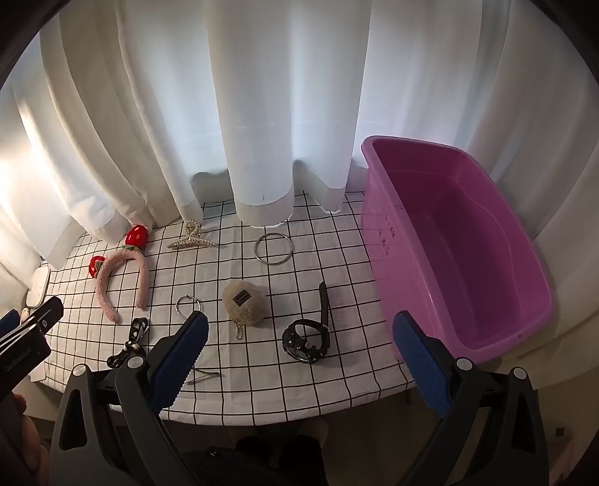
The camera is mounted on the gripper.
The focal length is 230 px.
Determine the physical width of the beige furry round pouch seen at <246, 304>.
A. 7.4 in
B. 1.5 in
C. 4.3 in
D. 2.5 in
D.

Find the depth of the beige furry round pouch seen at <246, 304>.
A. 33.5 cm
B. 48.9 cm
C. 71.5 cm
A.

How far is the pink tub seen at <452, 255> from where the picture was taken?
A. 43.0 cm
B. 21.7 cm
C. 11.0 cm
A.

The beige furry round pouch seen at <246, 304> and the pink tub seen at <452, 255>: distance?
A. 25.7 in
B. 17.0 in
B.

